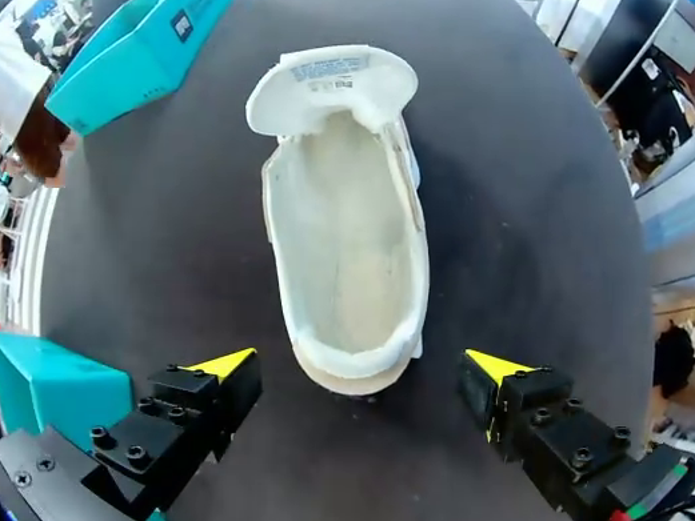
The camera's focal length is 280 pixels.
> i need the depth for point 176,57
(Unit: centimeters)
29.6 cm
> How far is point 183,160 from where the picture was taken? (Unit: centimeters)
28.7 cm
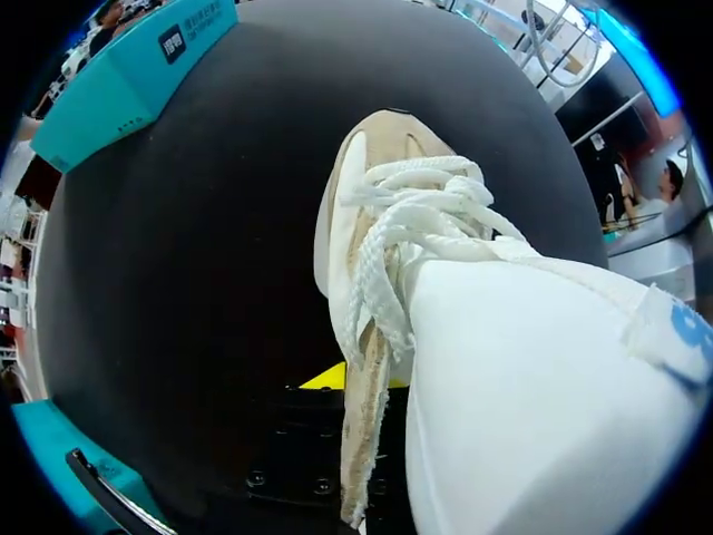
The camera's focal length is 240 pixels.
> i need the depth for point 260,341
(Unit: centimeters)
14.4 cm
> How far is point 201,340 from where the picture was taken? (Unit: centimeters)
13.8 cm
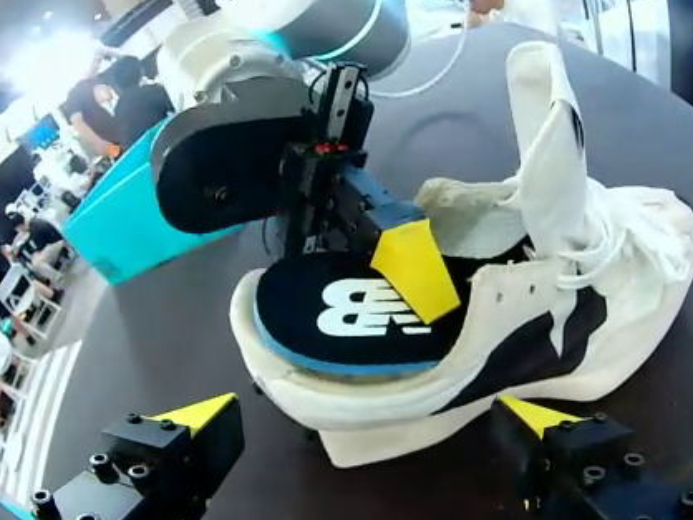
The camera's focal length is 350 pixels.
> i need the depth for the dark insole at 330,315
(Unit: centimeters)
13.2 cm
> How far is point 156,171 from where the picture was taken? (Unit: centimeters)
14.8 cm
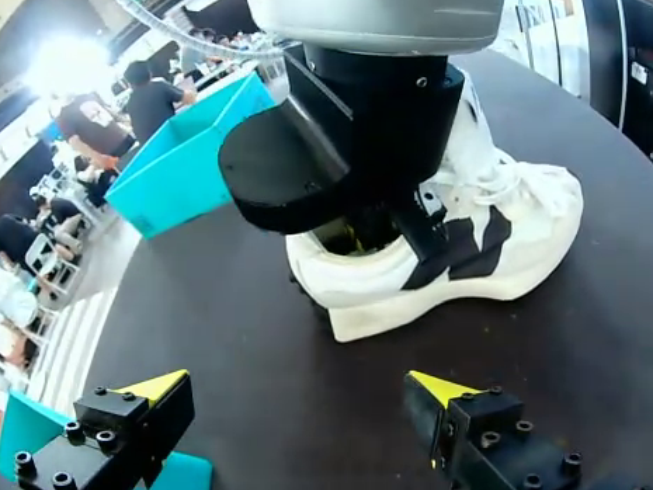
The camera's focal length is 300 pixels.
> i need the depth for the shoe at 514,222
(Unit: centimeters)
19.1 cm
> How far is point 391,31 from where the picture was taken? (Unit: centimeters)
6.5 cm
